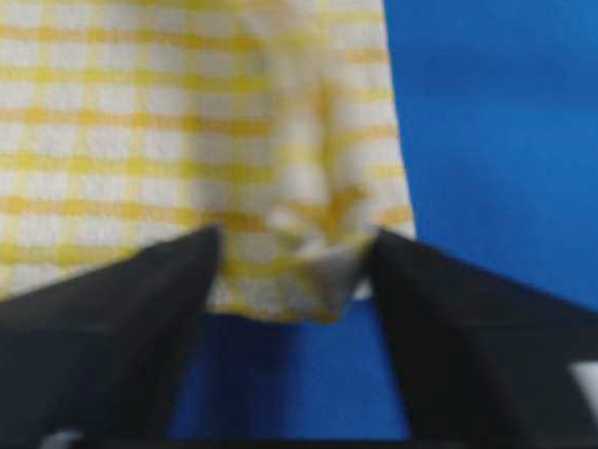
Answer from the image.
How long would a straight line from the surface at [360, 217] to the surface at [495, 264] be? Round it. approximately 6 centimetres
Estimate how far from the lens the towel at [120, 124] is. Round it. approximately 18 centimetres
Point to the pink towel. no pink towel in view
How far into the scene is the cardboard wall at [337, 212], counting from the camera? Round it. no cardboard wall visible
